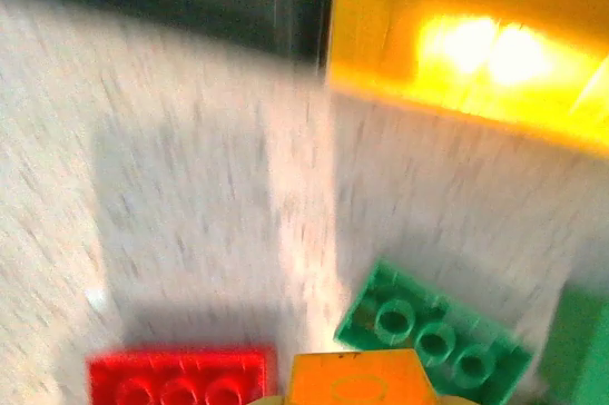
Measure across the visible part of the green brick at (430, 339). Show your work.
Real size ≈ 6.3 cm
Endpoints: (357, 298), (514, 386)
Size in pixels = √((514 − 357)² + (386 − 298)²) = 180 px
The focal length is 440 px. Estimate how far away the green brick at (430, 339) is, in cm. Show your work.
Distance = focal length × real size / size in pixels = 440 × 6.3 / 180 = 15.4 cm
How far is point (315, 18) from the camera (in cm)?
12.1
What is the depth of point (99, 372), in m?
0.15
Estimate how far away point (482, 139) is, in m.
0.17
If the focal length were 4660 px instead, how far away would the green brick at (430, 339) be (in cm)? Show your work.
Distance = focal length × real size / size in pixels = 4660 × 6.3 / 180 = 163.1 cm
